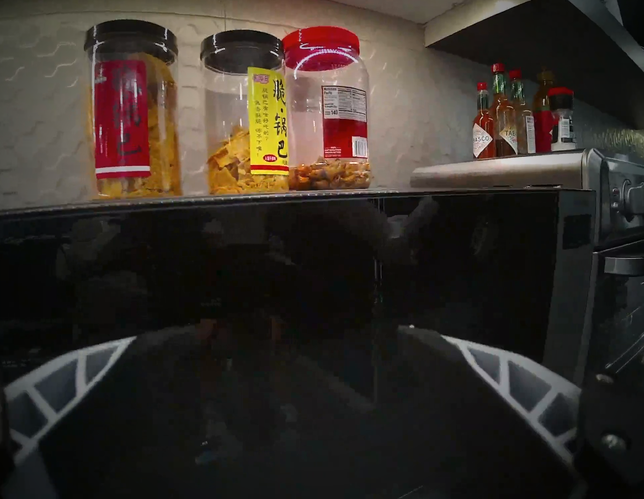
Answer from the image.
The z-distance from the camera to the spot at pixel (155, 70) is 28.1 centimetres.
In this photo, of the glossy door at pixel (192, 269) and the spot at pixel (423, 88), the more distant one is the spot at pixel (423, 88).
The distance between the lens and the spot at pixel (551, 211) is 25.4 centimetres.
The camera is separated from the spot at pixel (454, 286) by 20.2 centimetres.
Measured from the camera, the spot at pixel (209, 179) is 34.9 centimetres away.
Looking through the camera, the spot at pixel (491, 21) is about 53.1 centimetres away.
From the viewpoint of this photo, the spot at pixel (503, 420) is 6.7 centimetres away.
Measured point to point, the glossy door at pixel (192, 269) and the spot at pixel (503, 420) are 11.2 centimetres apart.
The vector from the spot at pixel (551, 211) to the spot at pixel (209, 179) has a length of 32.9 centimetres.
